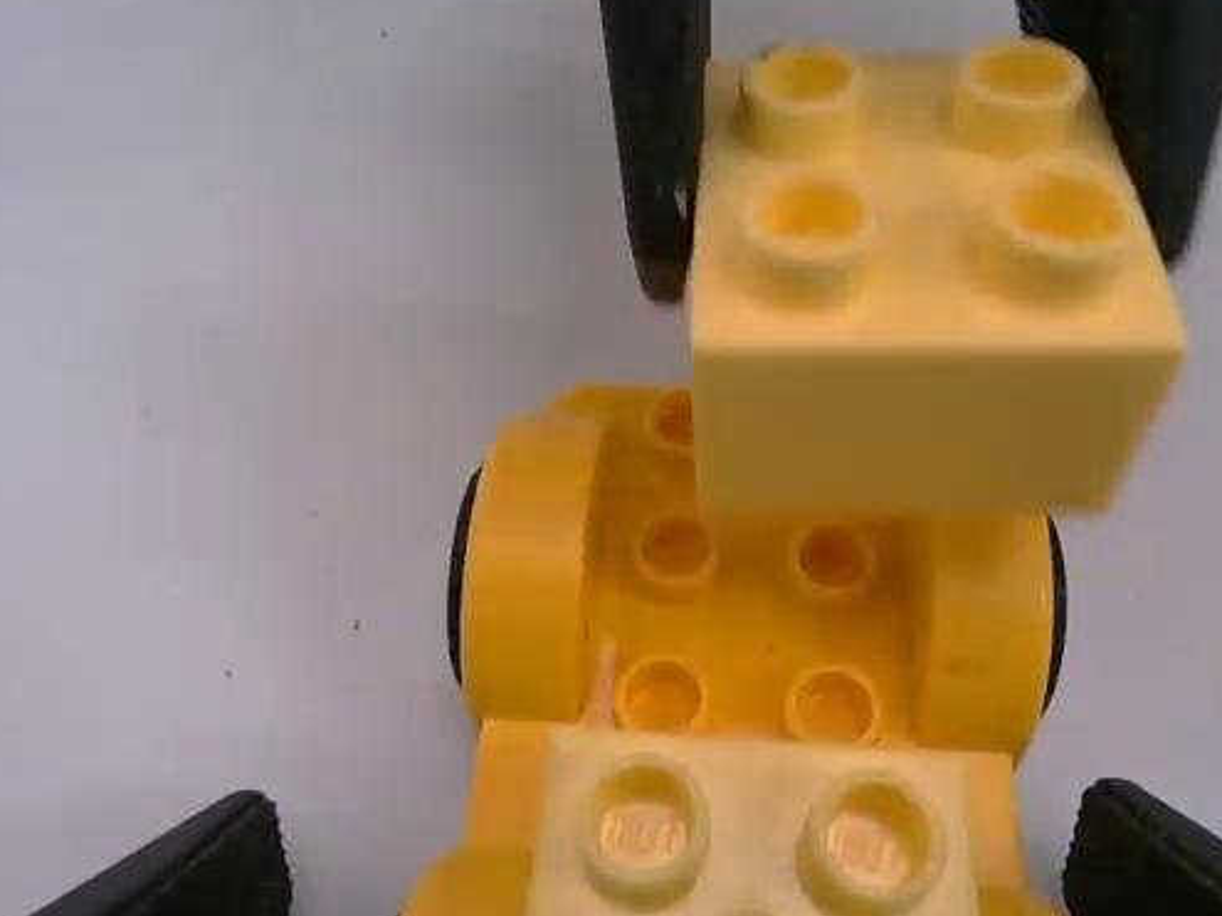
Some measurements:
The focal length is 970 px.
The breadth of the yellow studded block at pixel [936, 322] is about 3.2 centimeters.
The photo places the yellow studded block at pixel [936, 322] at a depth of 6.3 centimeters.
